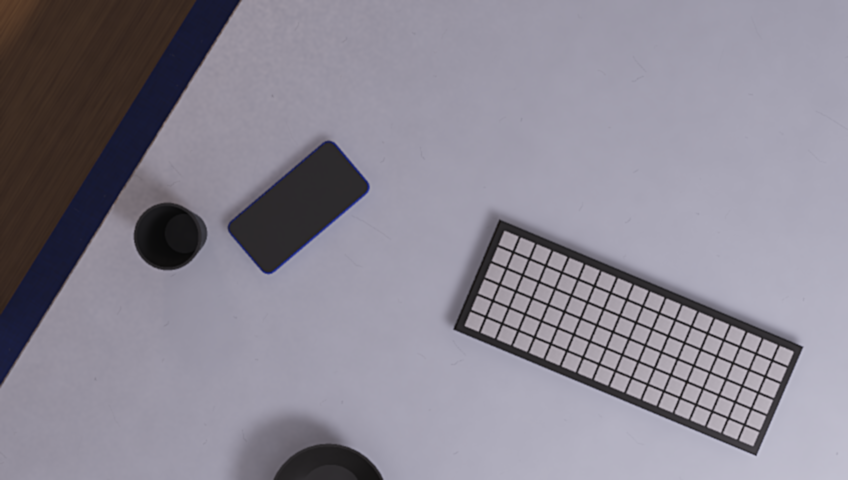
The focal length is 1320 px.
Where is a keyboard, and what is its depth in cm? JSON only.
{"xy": [627, 337], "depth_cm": 143.2}
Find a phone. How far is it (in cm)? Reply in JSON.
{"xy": [298, 207], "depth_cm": 143.3}
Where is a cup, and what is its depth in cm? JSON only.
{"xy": [169, 236], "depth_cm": 143.9}
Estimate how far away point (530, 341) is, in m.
1.430
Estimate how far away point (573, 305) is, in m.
1.428
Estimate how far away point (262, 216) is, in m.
1.434
